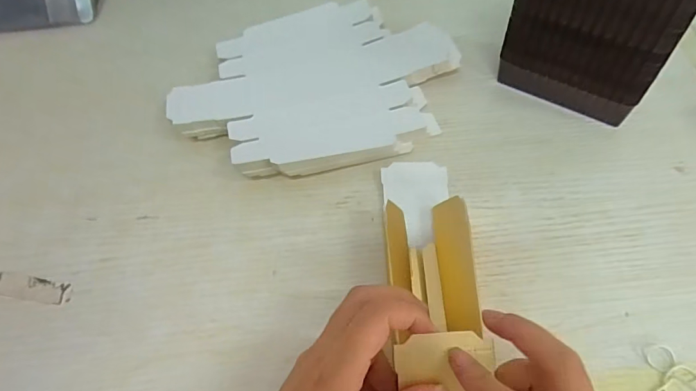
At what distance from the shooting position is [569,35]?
0.319 meters

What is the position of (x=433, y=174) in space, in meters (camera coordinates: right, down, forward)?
(0.068, -0.017, 0.340)

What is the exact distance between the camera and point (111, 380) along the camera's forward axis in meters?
0.276

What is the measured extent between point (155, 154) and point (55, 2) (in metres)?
0.259

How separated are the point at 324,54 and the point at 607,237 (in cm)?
28.1

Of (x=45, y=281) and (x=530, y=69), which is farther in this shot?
(x=530, y=69)

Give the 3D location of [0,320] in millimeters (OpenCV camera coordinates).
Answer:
(-240, 87, 304)

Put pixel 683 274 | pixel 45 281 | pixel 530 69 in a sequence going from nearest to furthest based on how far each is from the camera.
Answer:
pixel 683 274
pixel 45 281
pixel 530 69

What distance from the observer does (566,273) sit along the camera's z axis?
0.291 metres

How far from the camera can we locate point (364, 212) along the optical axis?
13.00 inches

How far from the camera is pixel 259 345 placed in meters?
0.280

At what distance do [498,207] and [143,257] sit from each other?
26.7cm

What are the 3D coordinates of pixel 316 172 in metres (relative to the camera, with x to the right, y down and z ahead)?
(-0.025, -0.018, 0.343)

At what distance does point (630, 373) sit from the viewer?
25.3 centimetres

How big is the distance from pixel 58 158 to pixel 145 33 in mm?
162

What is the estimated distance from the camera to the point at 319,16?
17.12 inches

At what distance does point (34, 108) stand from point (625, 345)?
535mm

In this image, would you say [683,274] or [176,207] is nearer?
[683,274]

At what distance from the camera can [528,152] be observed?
0.348m

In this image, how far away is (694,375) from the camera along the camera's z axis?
248mm

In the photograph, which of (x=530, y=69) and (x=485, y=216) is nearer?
(x=485, y=216)

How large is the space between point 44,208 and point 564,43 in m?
0.434

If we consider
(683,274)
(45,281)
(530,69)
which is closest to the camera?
(683,274)
